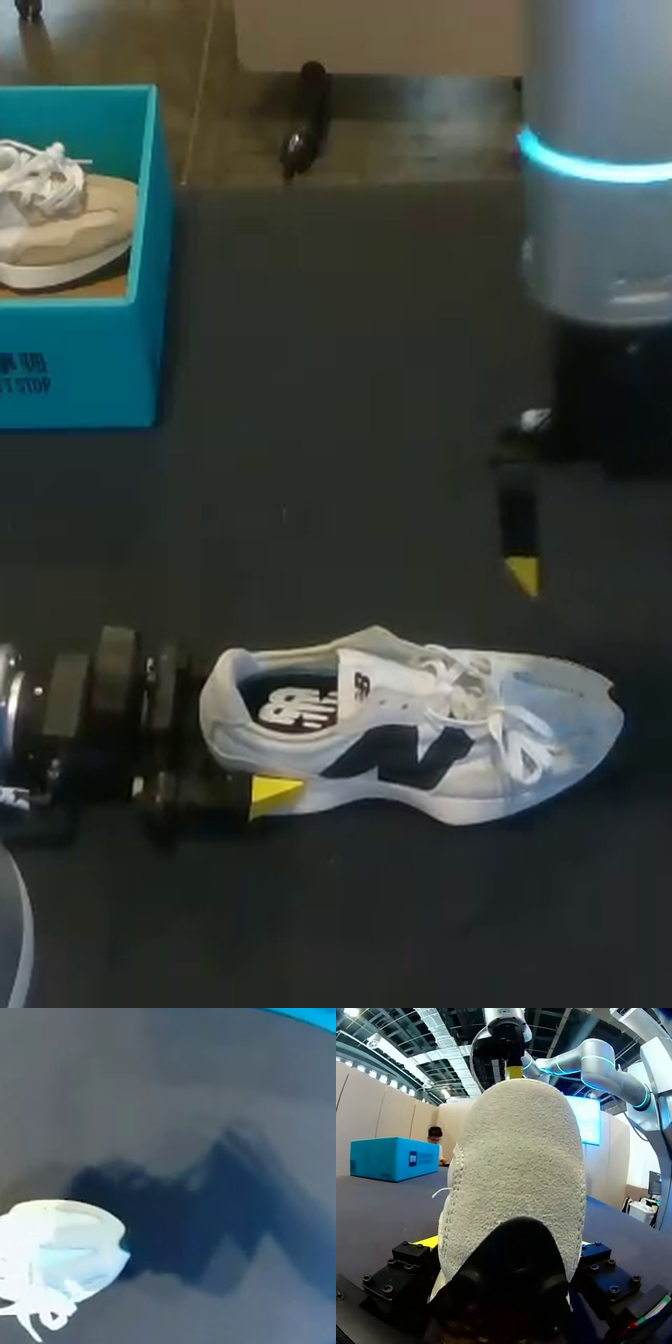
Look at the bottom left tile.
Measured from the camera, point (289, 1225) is 38 centimetres away.
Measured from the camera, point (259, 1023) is 40 centimetres away.
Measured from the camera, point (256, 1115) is 38 centimetres away.
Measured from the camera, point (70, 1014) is 32 centimetres away.
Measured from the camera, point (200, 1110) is 36 centimetres away.
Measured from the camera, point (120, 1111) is 33 centimetres away.
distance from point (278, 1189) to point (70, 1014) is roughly 33 centimetres
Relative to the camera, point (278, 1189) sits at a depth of 38 centimetres.
